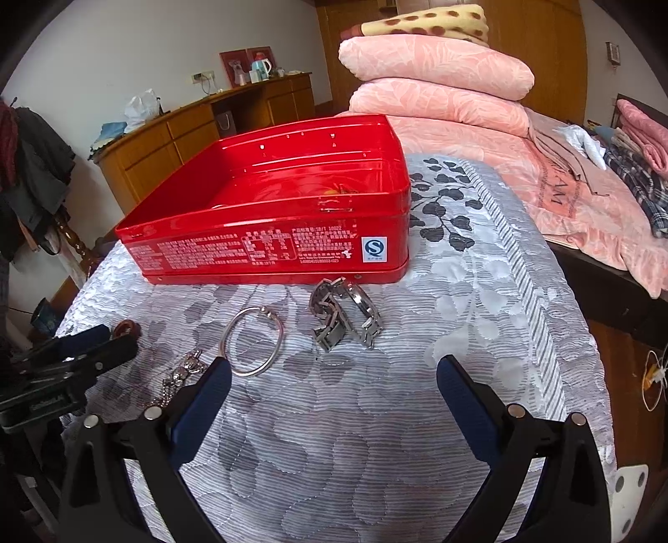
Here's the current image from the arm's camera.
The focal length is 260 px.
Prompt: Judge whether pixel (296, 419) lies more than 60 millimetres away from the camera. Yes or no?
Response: yes

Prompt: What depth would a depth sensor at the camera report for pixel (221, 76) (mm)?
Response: 1638 millimetres

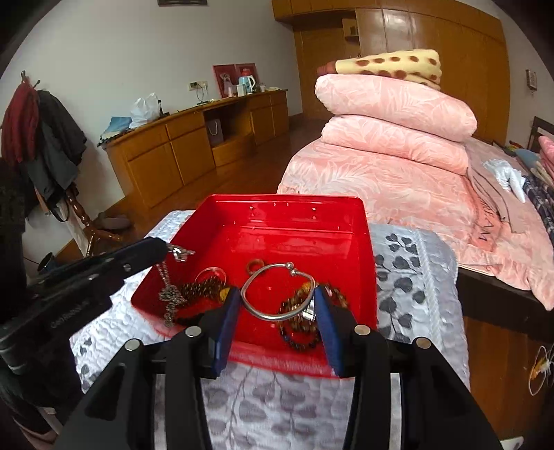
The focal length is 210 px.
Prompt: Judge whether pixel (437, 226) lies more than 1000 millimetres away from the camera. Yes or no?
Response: no

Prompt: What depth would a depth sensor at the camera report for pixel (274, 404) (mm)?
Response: 160 millimetres

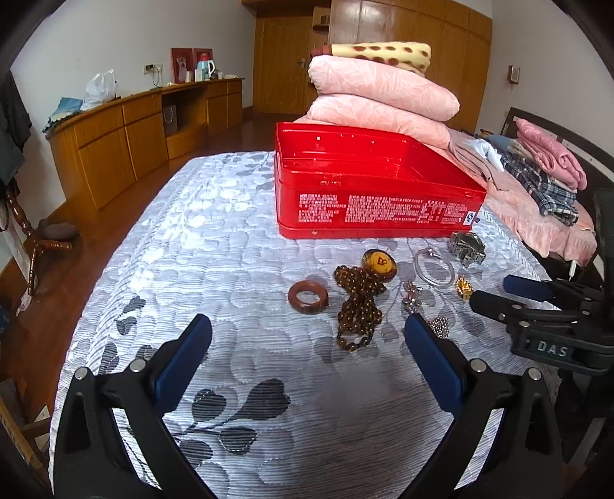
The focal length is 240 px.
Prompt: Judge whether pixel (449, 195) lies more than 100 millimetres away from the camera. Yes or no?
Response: yes

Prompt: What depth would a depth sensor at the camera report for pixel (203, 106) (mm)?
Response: 1756 millimetres

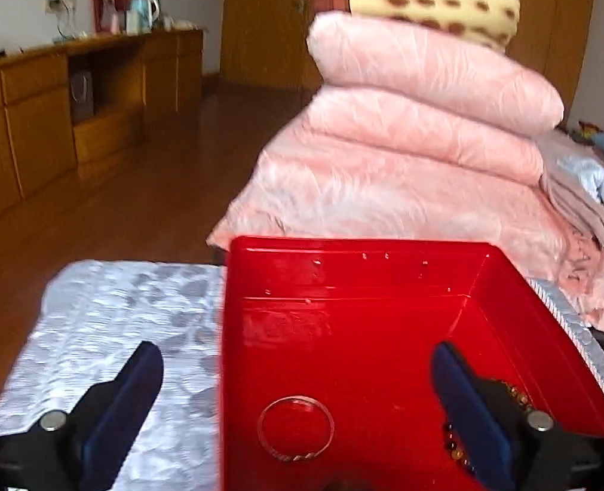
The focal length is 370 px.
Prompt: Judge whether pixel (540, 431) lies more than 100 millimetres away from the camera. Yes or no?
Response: no

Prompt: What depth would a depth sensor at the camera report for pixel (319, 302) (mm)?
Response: 329 millimetres

